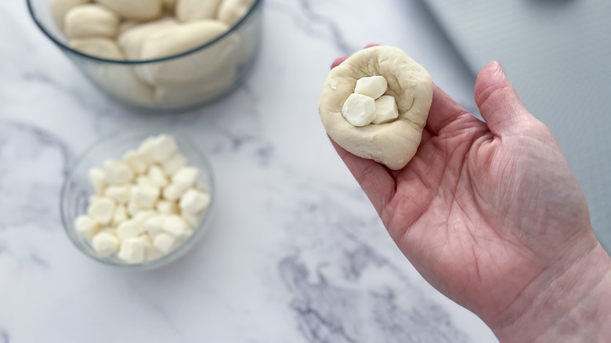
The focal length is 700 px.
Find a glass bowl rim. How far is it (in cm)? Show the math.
Position in the image: (172, 253)
Edge pixels: (64, 226), (213, 171)
Apparent span = sqrt((213 - 64)**2 + (226 - 171)**2) = 159 px
Actual span ~ 10.6 cm
Distance = focal length * actual span / apparent span = 700 * 10.6 / 159 = 46.7 cm
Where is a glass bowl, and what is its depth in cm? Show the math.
Position in the image: (84, 190)
Edge pixels: (59, 203), (213, 176)
Apparent span = sqrt((213 - 59)**2 + (203 - 176)**2) = 156 px
Actual span ~ 10.9 cm
Distance = focal length * actual span / apparent span = 700 * 10.9 / 156 = 48.9 cm
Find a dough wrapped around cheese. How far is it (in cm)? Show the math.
Position in the image: (399, 85)
Edge pixels: (377, 46), (383, 164)
Apparent span = sqrt((383 - 377)**2 + (164 - 46)**2) = 118 px
Actual span ~ 6.8 cm
Distance = focal length * actual span / apparent span = 700 * 6.8 / 118 = 40.3 cm
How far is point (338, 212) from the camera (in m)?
0.484
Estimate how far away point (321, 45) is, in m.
0.532
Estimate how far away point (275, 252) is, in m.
0.476
